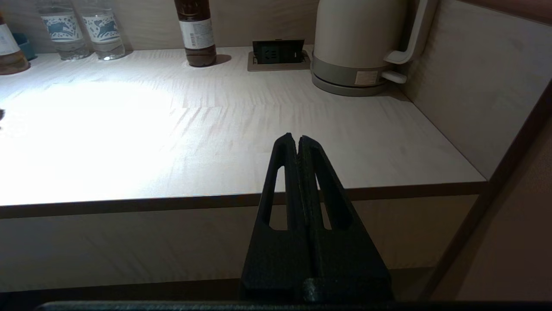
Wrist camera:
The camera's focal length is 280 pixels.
Pixel [21, 89] has a depth from the camera of 51.2 centimeters.
Pixel [41, 257] has a depth from the camera of 32.9 centimeters.
Pixel [438, 14] and pixel [41, 257] sit about 57.7 centimeters from each other.
Judging by eye, pixel [70, 267] is 34.5 centimeters from the camera.
The distance between the lens and pixel [400, 87] is 46.8 centimeters.
